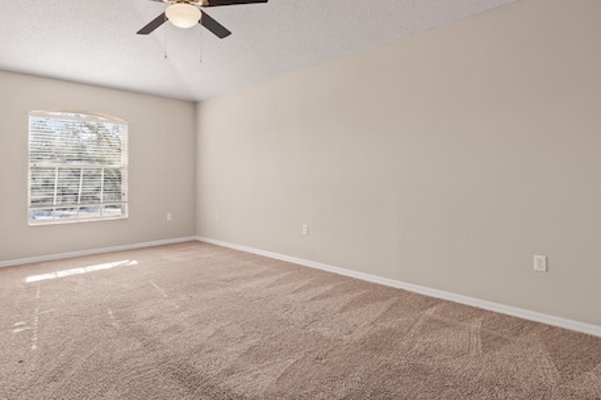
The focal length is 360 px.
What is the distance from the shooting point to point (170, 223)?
6005 millimetres

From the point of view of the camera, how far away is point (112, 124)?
521cm

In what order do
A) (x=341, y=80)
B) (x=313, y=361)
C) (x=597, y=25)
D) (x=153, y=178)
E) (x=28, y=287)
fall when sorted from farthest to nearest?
1. (x=153, y=178)
2. (x=341, y=80)
3. (x=28, y=287)
4. (x=597, y=25)
5. (x=313, y=361)

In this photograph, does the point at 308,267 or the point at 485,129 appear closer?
the point at 485,129

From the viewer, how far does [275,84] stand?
16.3 ft

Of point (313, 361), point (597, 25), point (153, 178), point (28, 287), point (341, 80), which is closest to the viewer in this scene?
point (313, 361)

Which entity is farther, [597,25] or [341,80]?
[341,80]

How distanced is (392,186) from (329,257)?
1.17 metres

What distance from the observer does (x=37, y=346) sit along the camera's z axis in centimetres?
223

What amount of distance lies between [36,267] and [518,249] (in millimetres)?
5187

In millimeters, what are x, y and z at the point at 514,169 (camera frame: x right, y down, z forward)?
(1738, -267, 3209)

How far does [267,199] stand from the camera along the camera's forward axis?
5.16 meters

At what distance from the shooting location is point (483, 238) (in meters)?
3.38

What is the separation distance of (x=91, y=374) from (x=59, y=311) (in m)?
1.22

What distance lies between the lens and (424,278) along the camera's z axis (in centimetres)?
372

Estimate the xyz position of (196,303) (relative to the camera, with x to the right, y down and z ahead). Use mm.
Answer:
(-945, 921, 3182)

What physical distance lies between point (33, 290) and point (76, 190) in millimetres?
1977

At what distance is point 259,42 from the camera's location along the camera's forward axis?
4.02m

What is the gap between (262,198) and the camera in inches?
206

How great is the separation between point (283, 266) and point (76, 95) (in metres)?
3.81

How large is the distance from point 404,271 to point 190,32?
345 cm

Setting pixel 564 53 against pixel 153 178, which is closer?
pixel 564 53

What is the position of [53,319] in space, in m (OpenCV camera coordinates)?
(-1.96, 0.94, 2.67)
